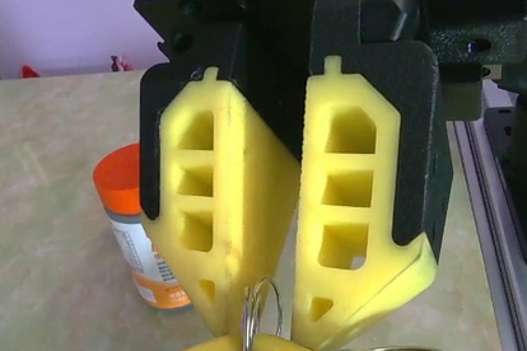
The orange cap @ x=117, y=171: how far in front of the fingers, along the direction the hand points in mm? Just the number.
Answer:
193
sideways move needed to align with the orange cap @ x=117, y=171 in mm?
Answer:
79 left
